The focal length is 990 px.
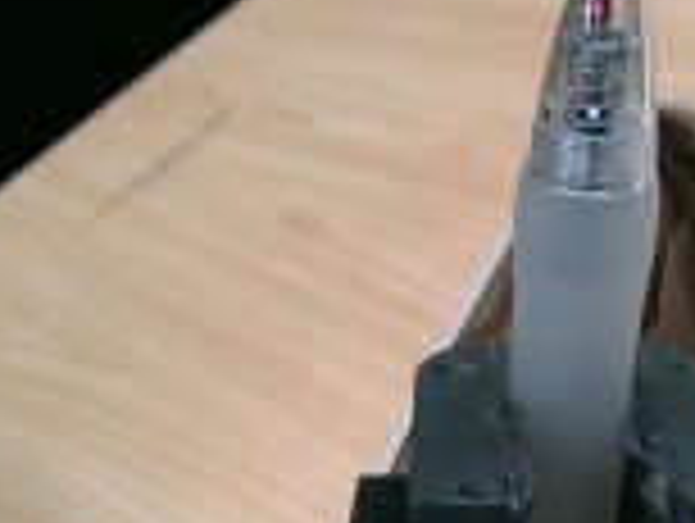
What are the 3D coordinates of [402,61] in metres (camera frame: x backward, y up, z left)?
(-0.459, 0.090, -0.026)

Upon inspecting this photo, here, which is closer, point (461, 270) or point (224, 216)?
point (461, 270)

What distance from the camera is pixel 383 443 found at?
0.296 metres

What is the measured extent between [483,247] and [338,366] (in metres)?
0.067

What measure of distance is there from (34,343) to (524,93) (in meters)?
0.218

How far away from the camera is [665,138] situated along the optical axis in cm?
22.1

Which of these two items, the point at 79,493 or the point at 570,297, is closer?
the point at 570,297

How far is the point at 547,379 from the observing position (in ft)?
0.290

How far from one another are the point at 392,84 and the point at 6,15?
0.821 meters

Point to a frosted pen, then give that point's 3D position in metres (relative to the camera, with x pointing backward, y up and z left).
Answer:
[588, 275], at (-0.084, -0.001, -0.021)

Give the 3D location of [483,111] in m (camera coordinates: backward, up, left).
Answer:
(-0.409, 0.061, -0.057)

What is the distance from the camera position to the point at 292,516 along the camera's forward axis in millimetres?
288

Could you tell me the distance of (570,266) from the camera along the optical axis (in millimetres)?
84

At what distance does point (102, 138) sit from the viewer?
495 mm

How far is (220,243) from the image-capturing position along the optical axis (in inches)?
15.81

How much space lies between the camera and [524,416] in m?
0.091

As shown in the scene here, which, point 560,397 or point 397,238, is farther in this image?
point 397,238

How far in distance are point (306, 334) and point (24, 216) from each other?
182 millimetres
